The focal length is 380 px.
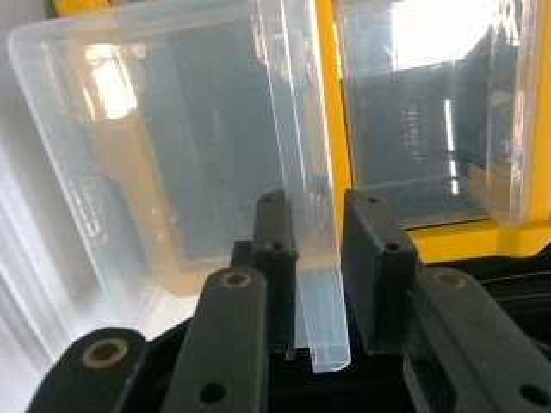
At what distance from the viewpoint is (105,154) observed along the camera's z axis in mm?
149

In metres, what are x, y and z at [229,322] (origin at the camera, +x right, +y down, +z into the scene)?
(-0.007, 0.019, 0.060)

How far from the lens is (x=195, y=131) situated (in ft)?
0.514

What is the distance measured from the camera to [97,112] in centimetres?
13.9

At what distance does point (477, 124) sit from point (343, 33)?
0.256 ft

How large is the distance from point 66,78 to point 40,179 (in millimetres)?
37

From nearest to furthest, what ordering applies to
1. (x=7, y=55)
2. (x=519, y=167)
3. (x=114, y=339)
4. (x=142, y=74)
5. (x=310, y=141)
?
(x=114, y=339) < (x=310, y=141) < (x=7, y=55) < (x=142, y=74) < (x=519, y=167)

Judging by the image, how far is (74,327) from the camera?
15.0 cm

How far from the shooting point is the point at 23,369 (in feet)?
0.412

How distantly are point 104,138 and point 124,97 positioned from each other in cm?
1.8

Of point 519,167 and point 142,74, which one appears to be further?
point 519,167

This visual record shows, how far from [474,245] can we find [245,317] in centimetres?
16.5

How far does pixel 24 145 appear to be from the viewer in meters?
0.126

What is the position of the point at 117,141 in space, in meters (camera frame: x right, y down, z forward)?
(-0.063, -0.026, 0.150)

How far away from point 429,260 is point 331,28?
12.3cm

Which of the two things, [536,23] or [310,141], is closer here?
[310,141]

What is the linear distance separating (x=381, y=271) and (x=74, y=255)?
0.130 m

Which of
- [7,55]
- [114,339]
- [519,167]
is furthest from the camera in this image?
[519,167]

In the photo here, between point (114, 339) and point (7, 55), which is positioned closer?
point (114, 339)

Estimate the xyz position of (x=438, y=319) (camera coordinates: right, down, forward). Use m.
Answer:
(0.028, 0.019, 0.063)

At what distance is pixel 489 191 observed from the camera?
186 millimetres

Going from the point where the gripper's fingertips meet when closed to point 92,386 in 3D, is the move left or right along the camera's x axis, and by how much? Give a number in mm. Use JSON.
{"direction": "left", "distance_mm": 36}

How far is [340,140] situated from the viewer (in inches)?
6.84

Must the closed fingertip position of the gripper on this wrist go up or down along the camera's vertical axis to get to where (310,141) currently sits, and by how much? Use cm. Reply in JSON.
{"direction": "up", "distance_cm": 2.3}

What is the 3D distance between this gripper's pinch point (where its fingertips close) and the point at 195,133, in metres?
0.073

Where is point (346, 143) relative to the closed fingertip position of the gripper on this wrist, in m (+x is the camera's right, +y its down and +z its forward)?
(0.023, -0.036, 0.066)

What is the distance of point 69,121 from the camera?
0.129 m
